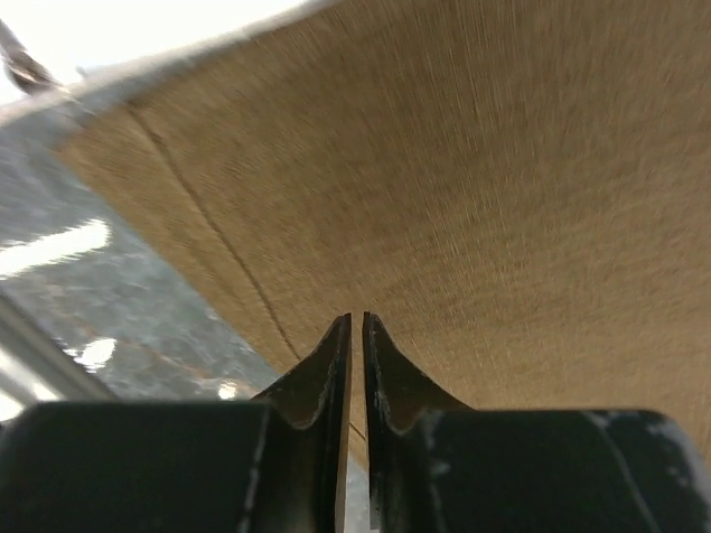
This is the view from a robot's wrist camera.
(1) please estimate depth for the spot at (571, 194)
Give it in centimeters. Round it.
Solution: Roughly 15 centimeters.
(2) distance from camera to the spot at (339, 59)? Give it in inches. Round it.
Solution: 5 inches or so.
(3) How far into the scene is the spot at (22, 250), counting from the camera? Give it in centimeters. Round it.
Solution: Approximately 15 centimeters.
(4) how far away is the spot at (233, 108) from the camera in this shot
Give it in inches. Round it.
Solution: That's 5 inches.
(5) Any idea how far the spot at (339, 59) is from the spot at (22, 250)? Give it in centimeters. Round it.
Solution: That's roughly 13 centimeters.
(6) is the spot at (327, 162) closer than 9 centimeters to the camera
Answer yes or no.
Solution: no
